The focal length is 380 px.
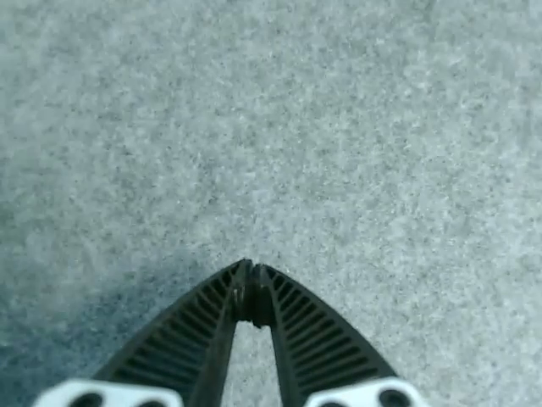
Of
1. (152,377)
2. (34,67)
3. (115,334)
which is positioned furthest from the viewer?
(34,67)

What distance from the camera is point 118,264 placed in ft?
0.468

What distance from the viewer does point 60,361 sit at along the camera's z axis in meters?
0.136

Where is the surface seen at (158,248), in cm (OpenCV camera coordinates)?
(-4.6, 1.7, 14.4)

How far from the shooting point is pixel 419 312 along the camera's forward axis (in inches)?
5.82

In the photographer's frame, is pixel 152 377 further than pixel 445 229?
No

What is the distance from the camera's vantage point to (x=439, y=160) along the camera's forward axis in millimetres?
162

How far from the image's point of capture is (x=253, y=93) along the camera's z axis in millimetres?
161

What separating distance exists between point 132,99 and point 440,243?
139mm

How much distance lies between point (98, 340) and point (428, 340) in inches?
4.81

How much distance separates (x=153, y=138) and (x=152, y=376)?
0.099m

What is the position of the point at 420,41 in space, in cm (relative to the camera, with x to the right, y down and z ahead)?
(6.3, -7.4, 17.4)

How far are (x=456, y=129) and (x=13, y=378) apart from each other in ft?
0.644

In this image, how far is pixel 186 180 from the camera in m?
0.150

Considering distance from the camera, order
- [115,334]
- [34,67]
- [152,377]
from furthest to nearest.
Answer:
[34,67] > [115,334] > [152,377]

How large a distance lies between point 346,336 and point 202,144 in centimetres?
9.6

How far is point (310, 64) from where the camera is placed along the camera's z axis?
16.7 cm

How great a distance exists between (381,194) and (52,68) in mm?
147

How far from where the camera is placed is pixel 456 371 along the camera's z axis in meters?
0.144

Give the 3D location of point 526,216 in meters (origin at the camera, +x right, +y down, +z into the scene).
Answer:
(0.102, 0.005, 0.159)

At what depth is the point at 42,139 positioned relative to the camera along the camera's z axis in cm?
15.2

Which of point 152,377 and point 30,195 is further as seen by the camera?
point 30,195

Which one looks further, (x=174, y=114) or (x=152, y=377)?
(x=174, y=114)
